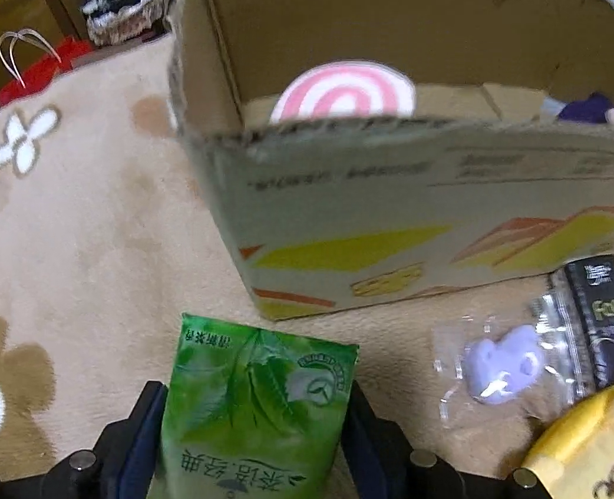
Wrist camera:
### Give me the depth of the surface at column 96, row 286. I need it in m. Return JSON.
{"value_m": 0.161}

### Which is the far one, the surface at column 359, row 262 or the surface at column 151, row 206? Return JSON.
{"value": "surface at column 151, row 206"}

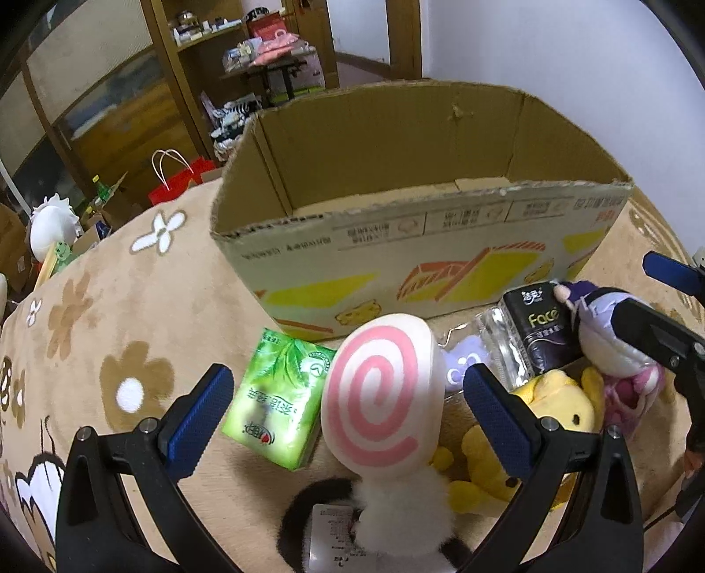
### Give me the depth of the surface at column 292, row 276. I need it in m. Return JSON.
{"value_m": 0.116}

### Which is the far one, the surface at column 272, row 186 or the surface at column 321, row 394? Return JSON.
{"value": "surface at column 272, row 186"}

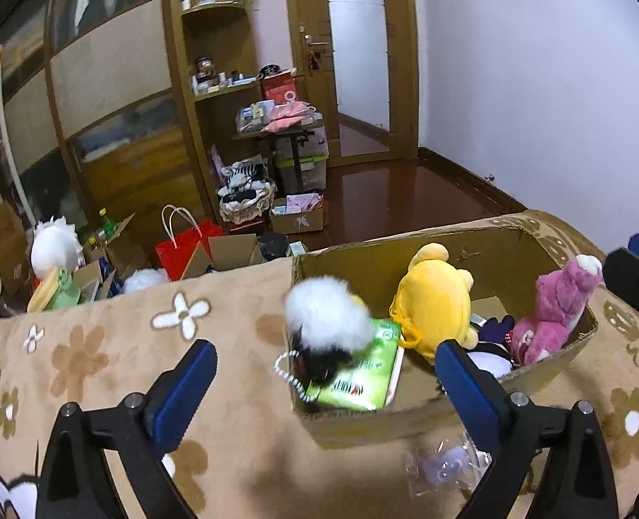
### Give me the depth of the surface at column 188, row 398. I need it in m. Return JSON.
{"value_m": 0.077}

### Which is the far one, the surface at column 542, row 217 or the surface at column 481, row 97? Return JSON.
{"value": "surface at column 481, row 97"}

